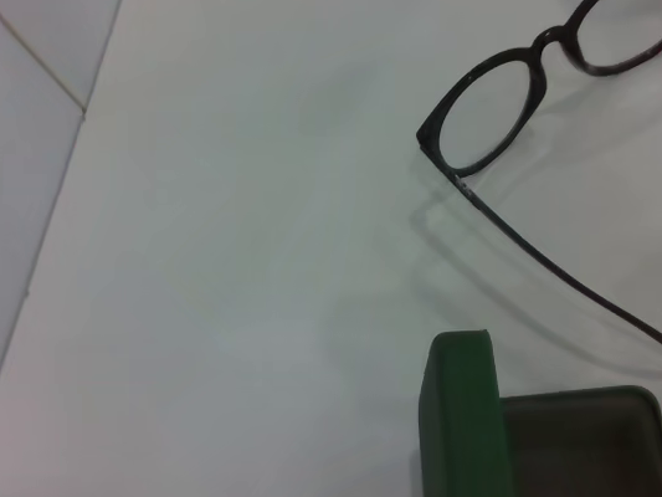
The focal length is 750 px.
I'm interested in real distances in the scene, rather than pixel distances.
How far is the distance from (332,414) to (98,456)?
0.117m

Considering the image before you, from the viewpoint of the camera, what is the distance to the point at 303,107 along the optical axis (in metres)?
0.432

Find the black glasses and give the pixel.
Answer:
(540, 45)

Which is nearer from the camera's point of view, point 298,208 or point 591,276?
point 591,276

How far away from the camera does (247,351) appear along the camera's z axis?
1.163 ft

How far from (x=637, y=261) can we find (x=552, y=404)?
7.3cm

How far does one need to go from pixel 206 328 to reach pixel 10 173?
0.147 meters

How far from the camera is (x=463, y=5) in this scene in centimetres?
42.8

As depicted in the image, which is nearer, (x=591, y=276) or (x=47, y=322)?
(x=591, y=276)

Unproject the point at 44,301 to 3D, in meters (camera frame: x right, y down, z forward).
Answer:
(-0.161, 0.030, 0.422)

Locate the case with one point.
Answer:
(466, 442)

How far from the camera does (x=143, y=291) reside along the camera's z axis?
39.9 centimetres

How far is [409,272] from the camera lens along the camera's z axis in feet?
1.134

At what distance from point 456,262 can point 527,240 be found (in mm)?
32

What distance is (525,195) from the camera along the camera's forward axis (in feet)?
1.134

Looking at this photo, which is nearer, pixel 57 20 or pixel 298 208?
pixel 298 208

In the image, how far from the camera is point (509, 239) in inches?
13.23

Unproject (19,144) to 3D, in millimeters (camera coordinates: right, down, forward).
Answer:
(-175, -58, 425)

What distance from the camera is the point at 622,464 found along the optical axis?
267 millimetres
